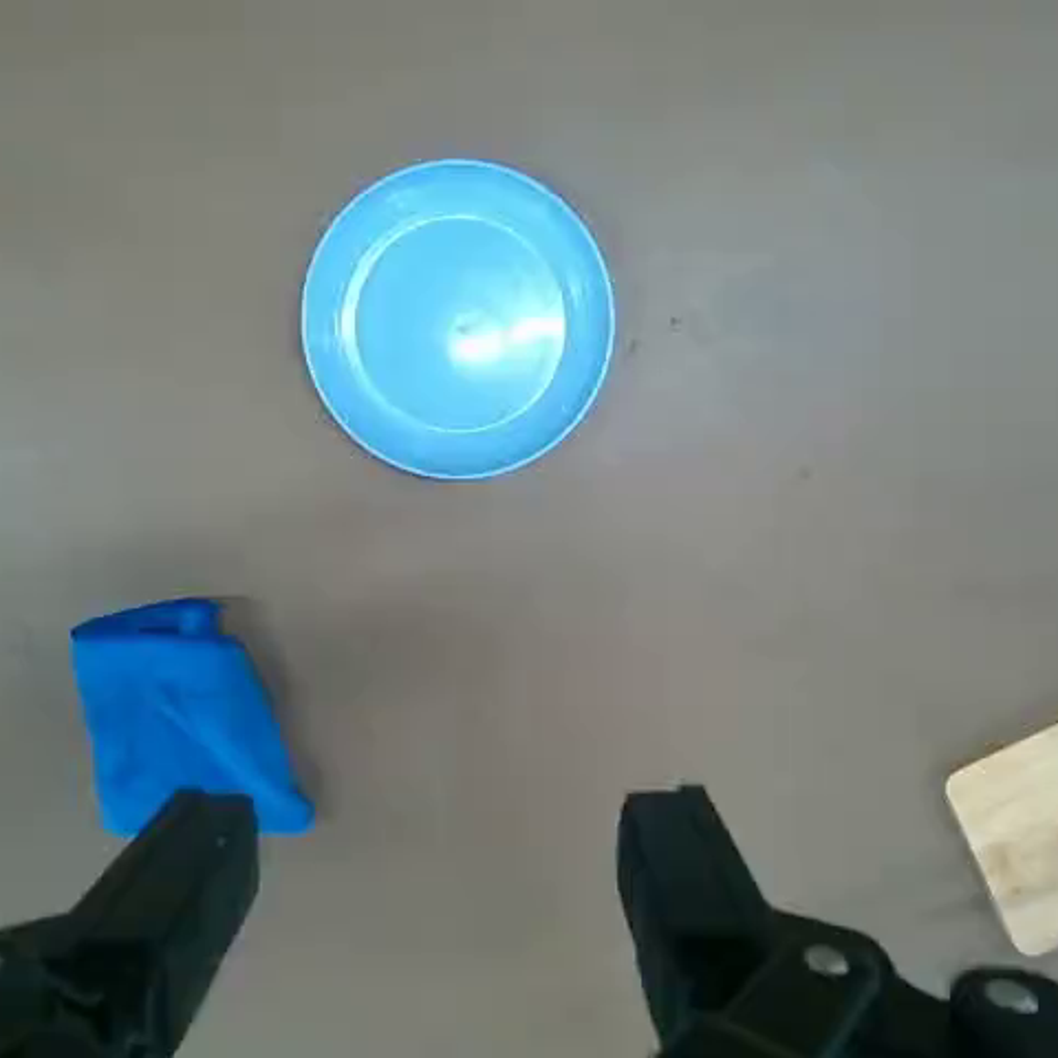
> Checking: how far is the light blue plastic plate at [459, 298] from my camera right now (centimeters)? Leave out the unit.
55.4
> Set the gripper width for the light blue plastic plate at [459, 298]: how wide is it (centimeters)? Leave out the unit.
19.8
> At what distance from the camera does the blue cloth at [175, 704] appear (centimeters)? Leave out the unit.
56.5
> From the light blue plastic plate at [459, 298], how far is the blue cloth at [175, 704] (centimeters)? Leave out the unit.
32.7
